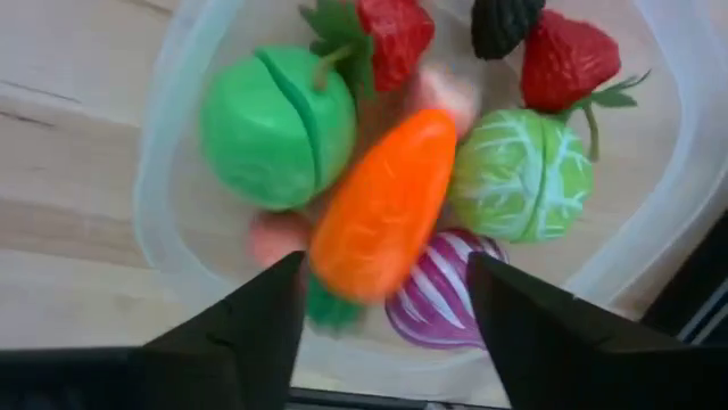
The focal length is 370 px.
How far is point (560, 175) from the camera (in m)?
0.118
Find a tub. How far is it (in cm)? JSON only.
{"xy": [171, 137], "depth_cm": 14.9}
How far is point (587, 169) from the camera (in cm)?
12.3
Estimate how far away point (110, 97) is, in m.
0.140
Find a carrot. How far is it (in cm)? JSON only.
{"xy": [381, 211], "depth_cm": 11.7}
